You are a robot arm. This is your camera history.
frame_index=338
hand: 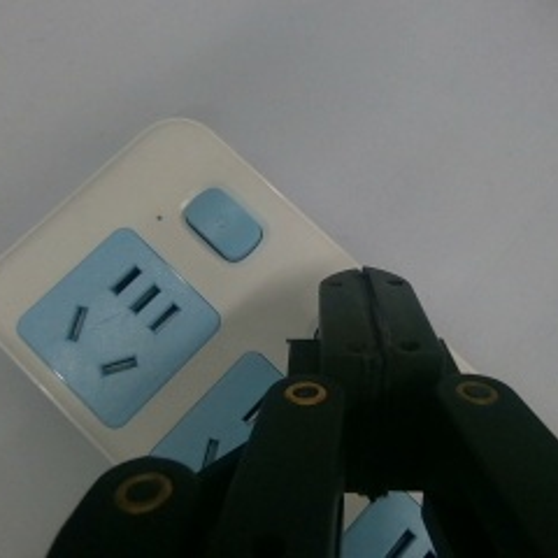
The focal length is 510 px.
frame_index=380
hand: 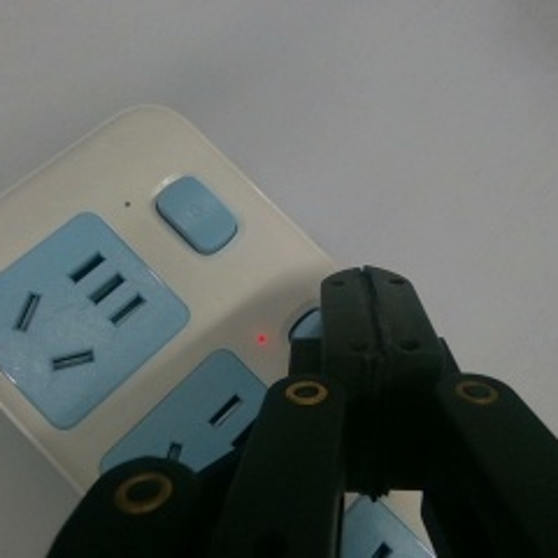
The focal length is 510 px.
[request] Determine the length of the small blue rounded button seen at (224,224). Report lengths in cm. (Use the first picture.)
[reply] 2.0 cm
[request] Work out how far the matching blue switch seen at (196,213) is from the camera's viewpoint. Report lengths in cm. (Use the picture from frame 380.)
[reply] 11.3 cm
